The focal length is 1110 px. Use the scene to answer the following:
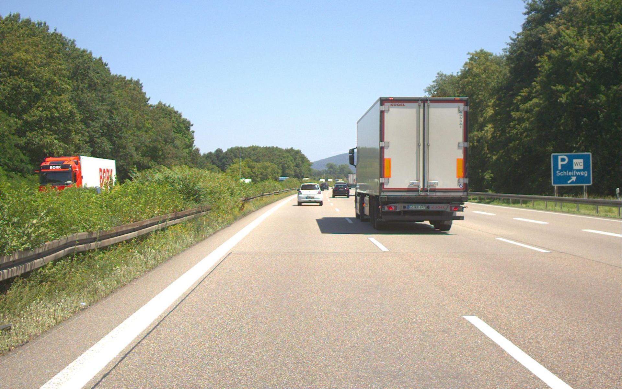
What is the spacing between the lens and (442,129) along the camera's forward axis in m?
31.4

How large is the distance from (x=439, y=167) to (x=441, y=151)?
45 centimetres

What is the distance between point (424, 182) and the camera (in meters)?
31.4

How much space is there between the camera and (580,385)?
8.37m

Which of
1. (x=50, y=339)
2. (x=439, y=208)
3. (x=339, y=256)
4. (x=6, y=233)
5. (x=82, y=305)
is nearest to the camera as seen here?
(x=50, y=339)

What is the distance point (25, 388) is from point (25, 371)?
0.81 metres

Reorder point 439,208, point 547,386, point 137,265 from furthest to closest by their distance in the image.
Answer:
point 439,208
point 137,265
point 547,386

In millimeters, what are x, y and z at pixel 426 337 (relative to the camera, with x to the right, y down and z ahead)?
(1160, 1442, 10995)

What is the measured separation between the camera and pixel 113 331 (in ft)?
36.8

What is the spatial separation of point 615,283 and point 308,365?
9051 mm

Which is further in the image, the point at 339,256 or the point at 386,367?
the point at 339,256

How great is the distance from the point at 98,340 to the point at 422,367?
3250mm

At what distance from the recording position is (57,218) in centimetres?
1397

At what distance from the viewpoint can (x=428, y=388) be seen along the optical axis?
26.9 feet

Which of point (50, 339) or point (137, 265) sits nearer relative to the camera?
point (50, 339)

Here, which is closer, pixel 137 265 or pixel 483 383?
pixel 483 383

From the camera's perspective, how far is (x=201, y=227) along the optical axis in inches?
1161

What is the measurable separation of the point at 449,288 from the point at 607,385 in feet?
24.7

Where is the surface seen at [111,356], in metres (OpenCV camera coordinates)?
(-1.78, 1.48, 10.01)

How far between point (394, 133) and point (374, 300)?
55.4 feet

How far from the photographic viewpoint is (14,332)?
1068cm

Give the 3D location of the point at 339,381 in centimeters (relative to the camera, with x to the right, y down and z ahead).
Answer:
(23, 145, 852)

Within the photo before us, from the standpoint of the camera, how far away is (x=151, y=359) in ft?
31.4
